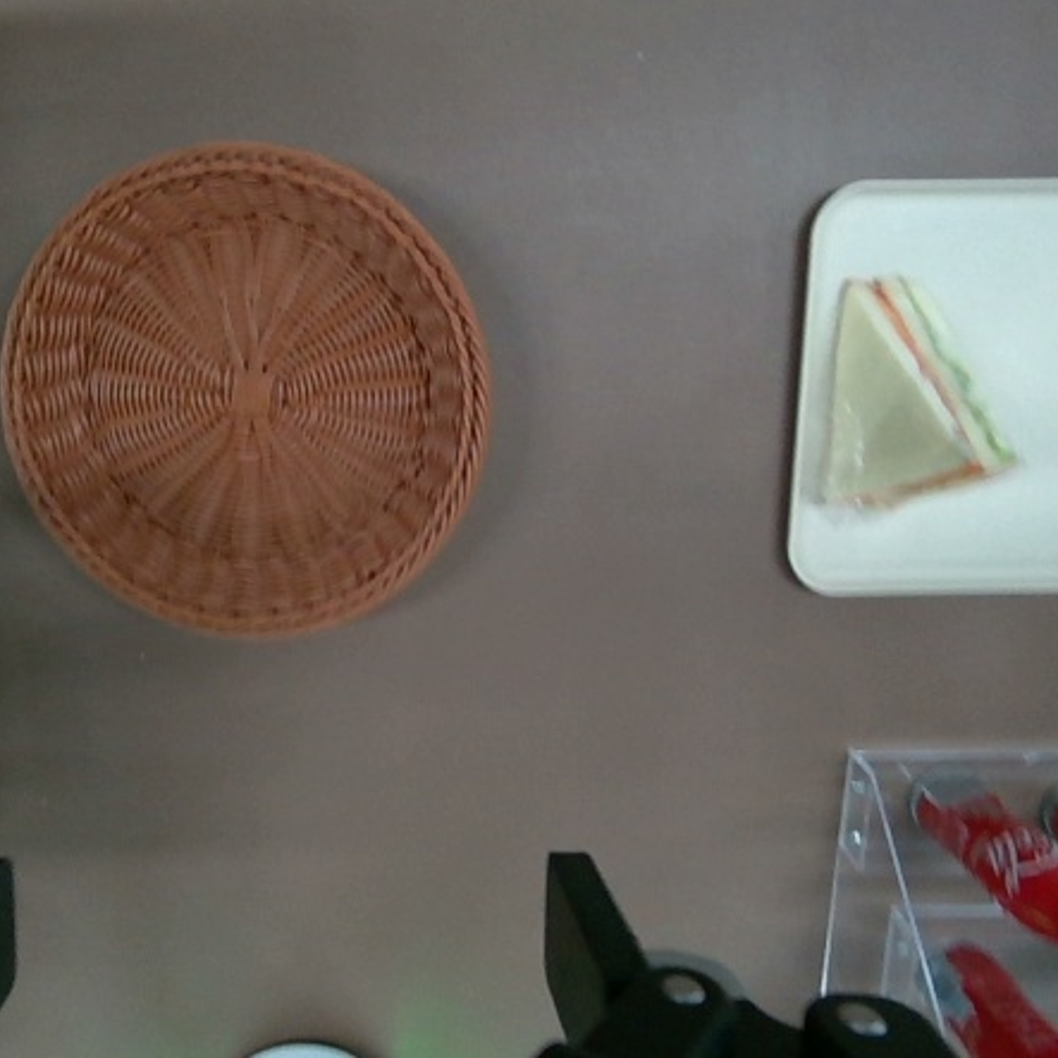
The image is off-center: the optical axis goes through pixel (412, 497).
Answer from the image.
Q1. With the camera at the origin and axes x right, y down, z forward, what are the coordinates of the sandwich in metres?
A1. [0.322, -0.039, 0.593]

